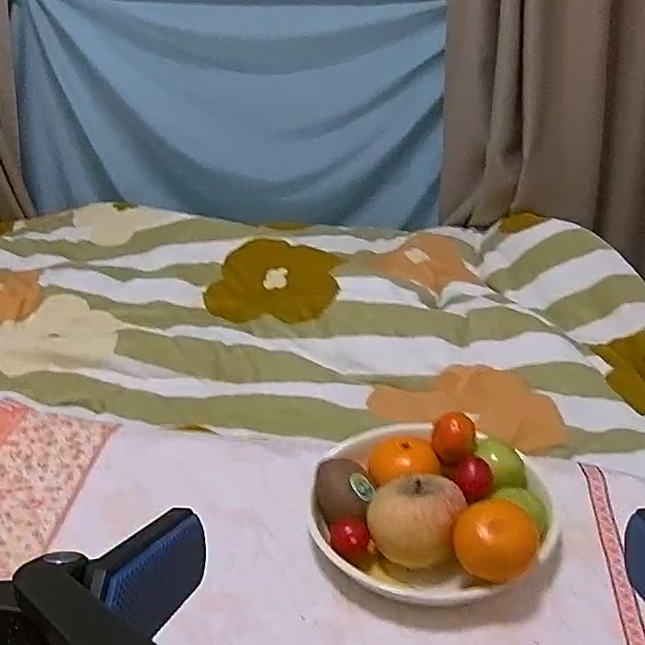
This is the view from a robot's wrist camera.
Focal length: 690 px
Query: Not the length, the width: how wide is the kiwi @ (345, 492)? Answer in a sentence.
Result: Side to side, the width of the kiwi @ (345, 492) is about 0.043 m.
Query: Tell me the distance between the camera and the kiwi @ (345, 492). Answer in a sentence.
Result: From the lens, the kiwi @ (345, 492) is about 0.515 m away.
Query: Tell me the distance from the viewpoint to the green apple @ (515, 495). Answer in a sentence.
Result: The depth of the green apple @ (515, 495) is 0.510 m.
